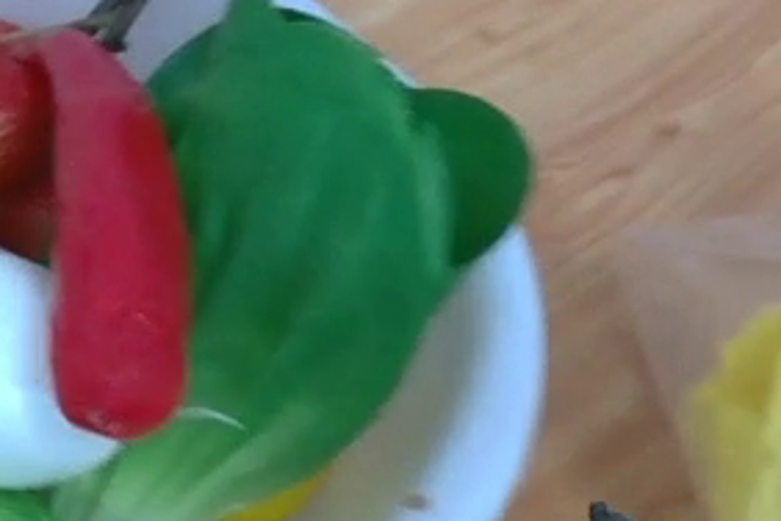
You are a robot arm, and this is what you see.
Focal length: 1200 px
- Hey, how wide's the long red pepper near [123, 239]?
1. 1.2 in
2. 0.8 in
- 1. 1.2 in
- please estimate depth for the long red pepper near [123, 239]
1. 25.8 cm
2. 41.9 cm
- 1. 25.8 cm
